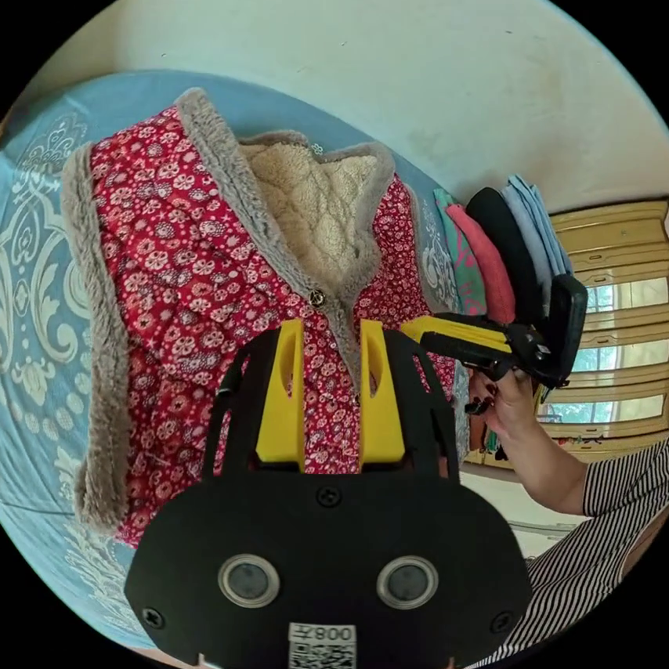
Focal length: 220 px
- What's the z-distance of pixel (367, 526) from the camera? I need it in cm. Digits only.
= 4.1
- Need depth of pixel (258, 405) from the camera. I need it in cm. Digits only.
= 7.6
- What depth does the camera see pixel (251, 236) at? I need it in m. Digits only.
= 0.180
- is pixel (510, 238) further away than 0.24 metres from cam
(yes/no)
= Yes
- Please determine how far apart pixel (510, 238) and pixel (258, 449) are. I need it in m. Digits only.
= 0.708
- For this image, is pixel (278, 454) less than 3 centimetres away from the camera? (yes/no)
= No
